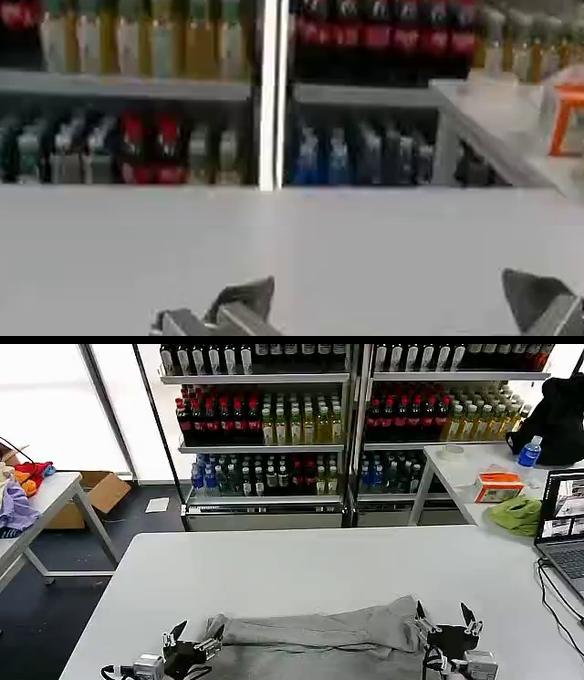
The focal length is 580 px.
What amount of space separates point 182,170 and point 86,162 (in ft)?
0.674

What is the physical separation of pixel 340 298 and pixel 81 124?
1.172 m

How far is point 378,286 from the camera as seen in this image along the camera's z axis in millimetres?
452

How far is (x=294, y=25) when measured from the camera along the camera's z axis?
1.207 m

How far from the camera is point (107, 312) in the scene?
41.4 cm

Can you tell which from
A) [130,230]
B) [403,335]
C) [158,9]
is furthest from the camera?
[158,9]

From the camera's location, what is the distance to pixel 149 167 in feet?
4.540

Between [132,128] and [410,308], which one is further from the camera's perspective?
[132,128]

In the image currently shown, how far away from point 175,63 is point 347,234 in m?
0.894

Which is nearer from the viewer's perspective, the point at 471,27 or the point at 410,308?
the point at 410,308

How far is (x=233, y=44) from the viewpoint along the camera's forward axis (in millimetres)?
1314

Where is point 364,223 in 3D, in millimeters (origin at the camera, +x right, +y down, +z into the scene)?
(71, 53, 555)

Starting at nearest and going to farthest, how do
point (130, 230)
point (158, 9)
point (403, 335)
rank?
1. point (403, 335)
2. point (130, 230)
3. point (158, 9)

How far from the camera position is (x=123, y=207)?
564mm

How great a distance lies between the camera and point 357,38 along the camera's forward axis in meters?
1.336

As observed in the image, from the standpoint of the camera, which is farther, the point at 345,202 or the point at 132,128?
the point at 132,128

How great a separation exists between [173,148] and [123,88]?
170 millimetres

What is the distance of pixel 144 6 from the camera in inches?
51.70

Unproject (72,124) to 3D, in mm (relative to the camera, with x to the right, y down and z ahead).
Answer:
(-507, -101, 1449)

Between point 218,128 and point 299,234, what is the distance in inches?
40.17

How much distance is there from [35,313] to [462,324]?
0.291m

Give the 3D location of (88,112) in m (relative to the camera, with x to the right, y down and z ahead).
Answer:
(-0.503, -0.139, 1.546)

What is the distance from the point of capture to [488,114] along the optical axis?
97.0 centimetres
